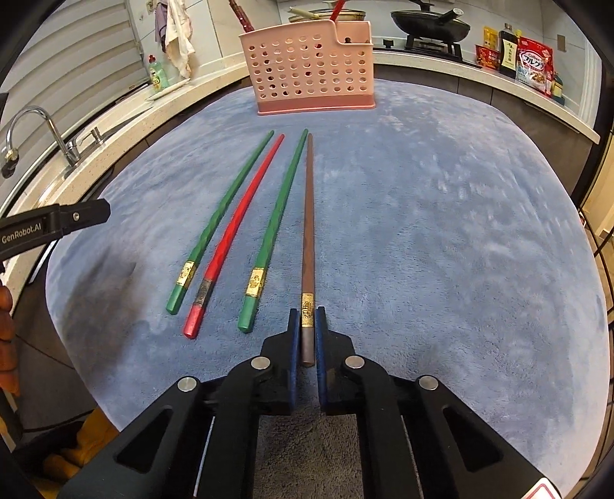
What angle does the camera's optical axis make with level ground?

about 52 deg

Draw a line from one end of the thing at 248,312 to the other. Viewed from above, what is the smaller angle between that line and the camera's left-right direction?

about 78 deg

